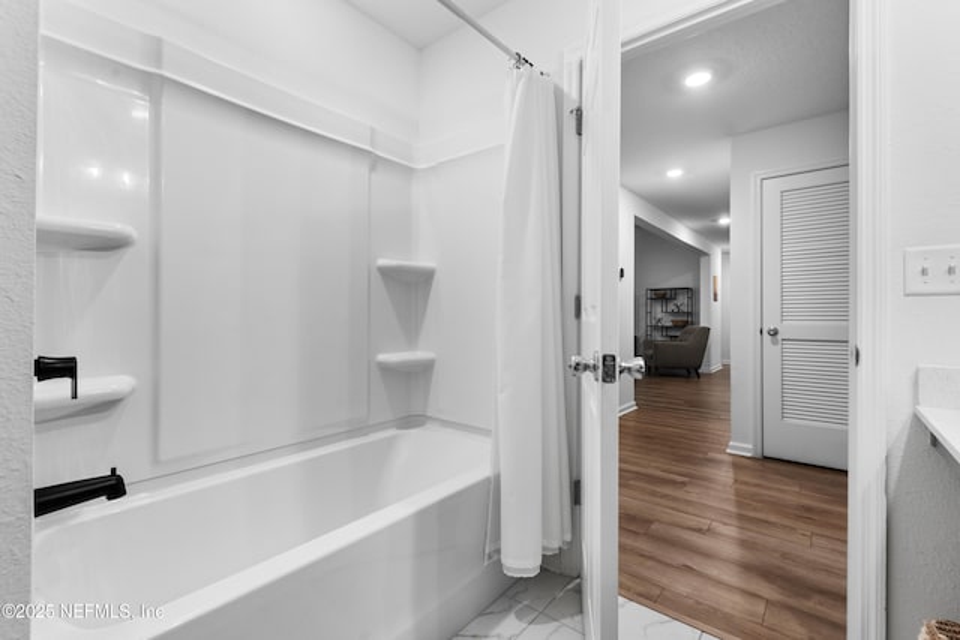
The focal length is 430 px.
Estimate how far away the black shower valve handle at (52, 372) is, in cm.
70.8
